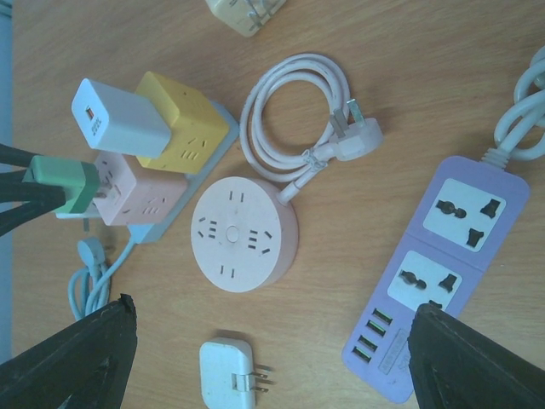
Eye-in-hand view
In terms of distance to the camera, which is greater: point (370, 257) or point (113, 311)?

Point (370, 257)

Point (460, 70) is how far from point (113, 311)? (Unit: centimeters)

Approx. 24.8 centimetres

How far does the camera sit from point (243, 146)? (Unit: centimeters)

Approx. 31.5 centimetres

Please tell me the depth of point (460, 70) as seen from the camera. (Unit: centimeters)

Approx. 22.4 centimetres

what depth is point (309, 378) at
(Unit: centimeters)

Approx. 27.9 centimetres

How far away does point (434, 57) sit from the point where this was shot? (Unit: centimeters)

Approx. 23.3 centimetres

